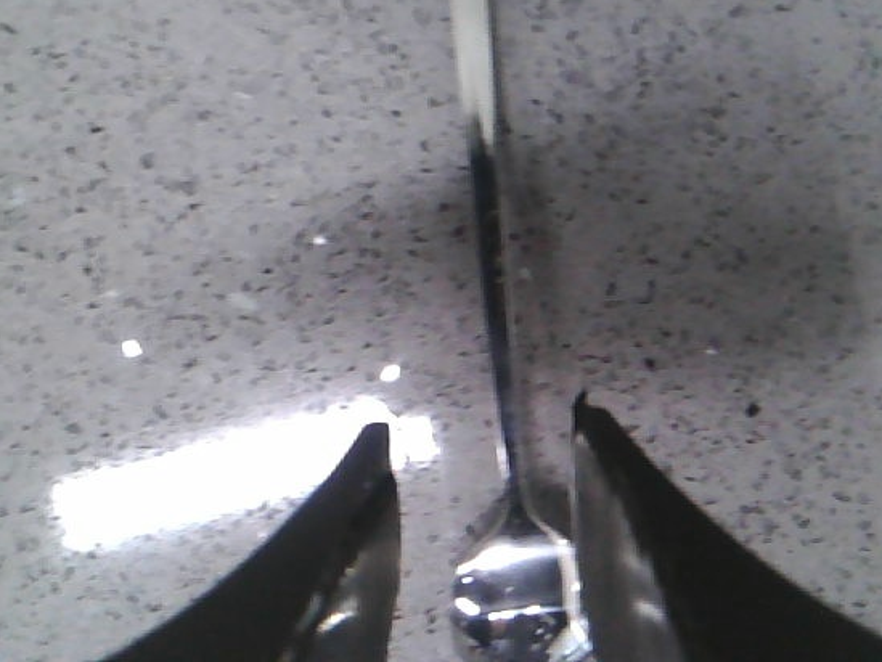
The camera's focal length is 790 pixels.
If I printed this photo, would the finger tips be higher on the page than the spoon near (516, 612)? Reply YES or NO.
YES
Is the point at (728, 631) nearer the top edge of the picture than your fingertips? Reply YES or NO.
NO
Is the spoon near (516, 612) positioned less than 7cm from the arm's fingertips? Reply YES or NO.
NO
